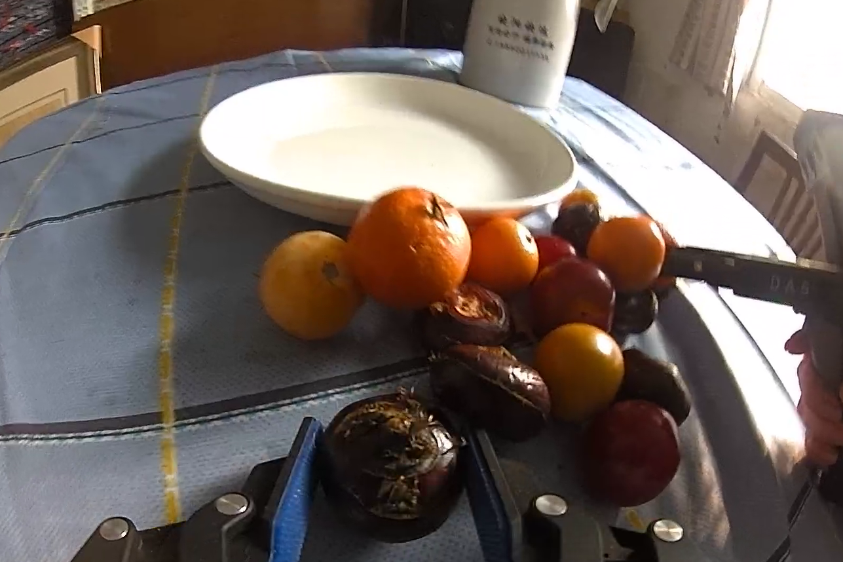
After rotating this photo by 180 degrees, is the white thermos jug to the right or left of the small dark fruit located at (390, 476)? Left.
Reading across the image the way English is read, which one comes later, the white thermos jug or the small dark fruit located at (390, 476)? The white thermos jug.
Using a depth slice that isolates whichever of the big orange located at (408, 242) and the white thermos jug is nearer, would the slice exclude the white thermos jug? Yes.
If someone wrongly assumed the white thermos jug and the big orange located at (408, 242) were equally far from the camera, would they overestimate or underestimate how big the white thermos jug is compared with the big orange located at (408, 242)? Underestimate.
